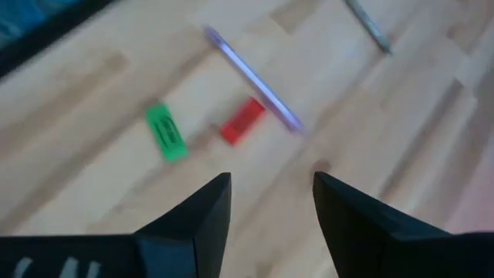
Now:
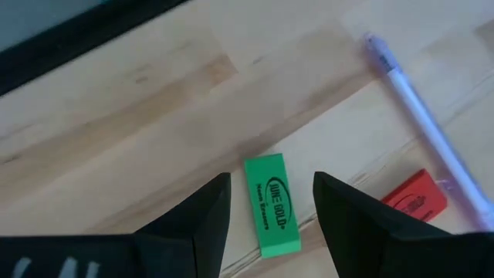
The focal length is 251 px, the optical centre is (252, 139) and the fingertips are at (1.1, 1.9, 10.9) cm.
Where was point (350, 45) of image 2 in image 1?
[198, 33]
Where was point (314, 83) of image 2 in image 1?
[179, 58]
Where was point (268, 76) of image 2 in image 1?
[150, 59]
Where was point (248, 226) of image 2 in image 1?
[155, 148]
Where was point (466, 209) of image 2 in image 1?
[280, 116]
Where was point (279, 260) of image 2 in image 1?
[176, 164]
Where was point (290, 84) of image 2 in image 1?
[165, 62]
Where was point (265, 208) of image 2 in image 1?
[162, 136]
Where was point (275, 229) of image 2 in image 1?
[171, 146]
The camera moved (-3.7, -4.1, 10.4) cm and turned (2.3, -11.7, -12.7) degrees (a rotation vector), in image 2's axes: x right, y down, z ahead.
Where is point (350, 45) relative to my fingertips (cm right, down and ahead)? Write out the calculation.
Same point in image 1: (198, 33)
Lens distortion: small
Corrected for the turn = (198, 33) rotated by (-2.3, 11.7, 12.7) degrees = (273, 43)
Parallax in x = 273 - 350 = -77 px
Pixels from centre = 273 - 252 = 21 px
Depth = (focal length · move right - pixels from centre · move ahead) / parallax = (251 · (-3.7) - 21 · 10.4) / (-77) = (-928.7 - 218.4) / (-77) = -1147.1 / (-77) = 14.9 cm
Right of the camera = (x - centre x) · depth / focal length = (350 - 252) · 14.9 / 251 = 5.8 cm
Down from the camera = (y - centre y) · depth / focal length = (45 - 139) · 14.9 / 251 = -5.6 cm
Offset = (right, down, depth) - fingertips = (5.8, -5.6, 14.9) - (1.1, 1.9, 10.9) = (4.7, -7.5, 4.0) cm
Between the fingers? no
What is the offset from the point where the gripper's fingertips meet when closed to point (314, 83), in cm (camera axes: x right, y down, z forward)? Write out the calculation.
Same point in image 1: (179, 58)
Lens distortion: small
Corrected for the turn = (179, 58) rotated by (-2.3, 11.7, 12.7) degrees = (250, 63)
Parallax in x = 250 - 314 = -64 px
Pixels from centre = 250 - 252 = -2 px
Depth = (focal length · move right - pixels from centre · move ahead) / parallax = (251 · (-3.7) - (-2) · 10.4) / (-64) = (-928.7 - (-20.8)) / (-64) = -907.9 / (-64) = 14.2 cm
Right of the camera = (x - centre x) · depth / focal length = (314 - 252) · 14.2 / 251 = 3.5 cm
Down from the camera = (y - centre y) · depth / focal length = (83 - 139) · 14.2 / 251 = -3.2 cm
Offset = (right, down, depth) - fingertips = (3.5, -3.2, 14.2) - (1.1, 1.9, 10.9) = (2.4, -5.1, 3.3) cm
Between the fingers? no
